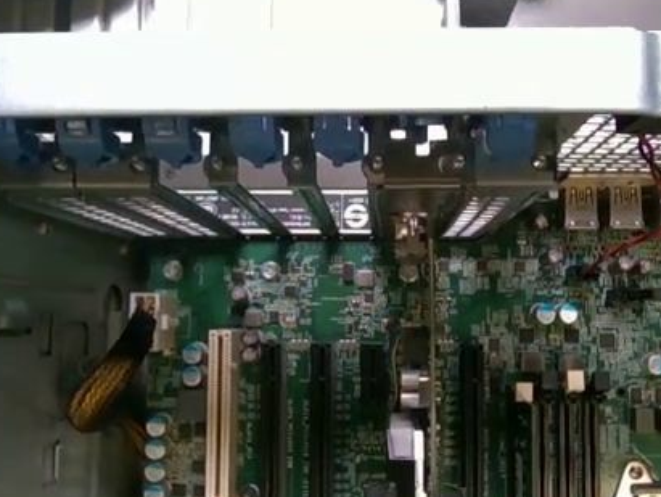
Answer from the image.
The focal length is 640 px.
Operator: distance from camera to the spot at pixel (631, 327) (cm)?
Robot: 25.7 cm
Operator: Along the viewing direction, how far away is the spot at pixel (595, 66) (cm)?
Robot: 11.8 cm
Operator: Is the spot at pixel (100, 232) farther from the camera than the spot at pixel (653, 8), or is it the other way around?
Robot: The spot at pixel (653, 8)
Operator: What's the range from the camera to the spot at pixel (328, 353) (cm)?
Robot: 25.9 cm
Operator: How far is the spot at pixel (328, 353) to the spot at pixel (653, 8) (cm)?
Robot: 21.7 cm
